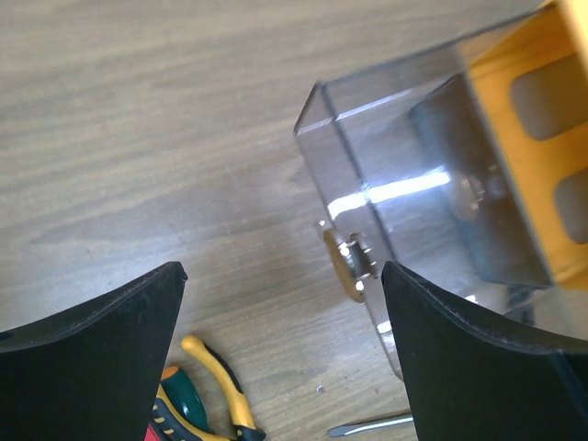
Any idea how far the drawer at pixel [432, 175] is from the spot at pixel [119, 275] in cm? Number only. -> 26.3
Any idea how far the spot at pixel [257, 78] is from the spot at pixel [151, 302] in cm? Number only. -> 22.3
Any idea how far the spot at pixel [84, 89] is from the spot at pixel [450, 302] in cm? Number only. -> 28.6
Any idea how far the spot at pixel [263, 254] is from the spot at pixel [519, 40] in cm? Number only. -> 21.6
